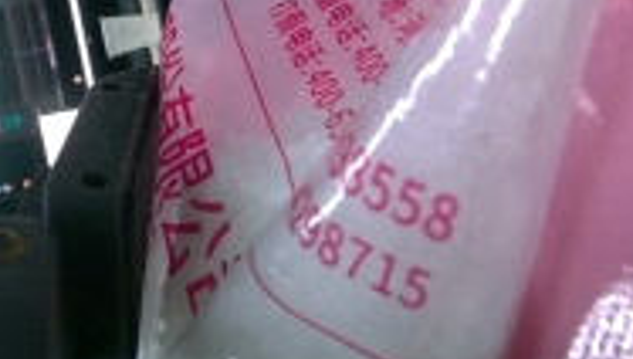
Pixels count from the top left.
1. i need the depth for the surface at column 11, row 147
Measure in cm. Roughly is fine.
roughly 187 cm
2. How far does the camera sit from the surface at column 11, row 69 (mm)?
roughly 1829 mm
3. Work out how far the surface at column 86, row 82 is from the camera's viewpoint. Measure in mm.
roughly 1860 mm
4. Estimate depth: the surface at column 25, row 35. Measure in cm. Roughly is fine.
roughly 182 cm
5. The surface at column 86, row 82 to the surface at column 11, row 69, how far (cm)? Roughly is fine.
roughly 20 cm
